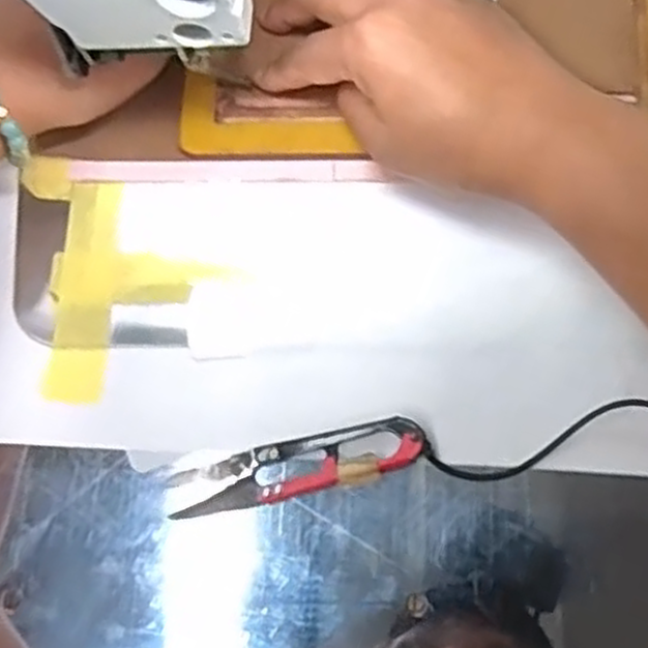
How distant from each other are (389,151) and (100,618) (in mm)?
215

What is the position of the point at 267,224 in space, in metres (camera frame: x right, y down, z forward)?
(-0.024, -0.044, 0.366)

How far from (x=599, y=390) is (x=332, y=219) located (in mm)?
137

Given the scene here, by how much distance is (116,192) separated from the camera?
38.3cm

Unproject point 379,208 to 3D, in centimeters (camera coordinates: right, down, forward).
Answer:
(2.5, -5.1, 36.1)

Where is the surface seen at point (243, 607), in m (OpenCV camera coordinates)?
(-0.030, 0.110, 0.327)

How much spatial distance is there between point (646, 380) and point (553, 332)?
0.042 m

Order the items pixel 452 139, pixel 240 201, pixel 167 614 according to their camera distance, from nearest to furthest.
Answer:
pixel 452 139
pixel 167 614
pixel 240 201

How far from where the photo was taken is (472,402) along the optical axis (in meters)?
0.333

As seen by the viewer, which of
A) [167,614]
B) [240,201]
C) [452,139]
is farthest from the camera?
[240,201]

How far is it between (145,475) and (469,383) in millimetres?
138

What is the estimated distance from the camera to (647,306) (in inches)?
10.55

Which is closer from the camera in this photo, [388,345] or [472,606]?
[472,606]

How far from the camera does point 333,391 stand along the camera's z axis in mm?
344

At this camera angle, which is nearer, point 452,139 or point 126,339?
point 452,139

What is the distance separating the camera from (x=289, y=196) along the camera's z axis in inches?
14.48

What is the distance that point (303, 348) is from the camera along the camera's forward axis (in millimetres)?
351

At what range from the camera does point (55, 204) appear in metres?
0.384

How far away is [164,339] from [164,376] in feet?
0.053

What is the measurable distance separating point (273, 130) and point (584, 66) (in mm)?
145

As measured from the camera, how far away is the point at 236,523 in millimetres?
334

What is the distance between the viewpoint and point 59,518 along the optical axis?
1.146 feet

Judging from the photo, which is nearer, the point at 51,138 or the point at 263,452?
the point at 263,452
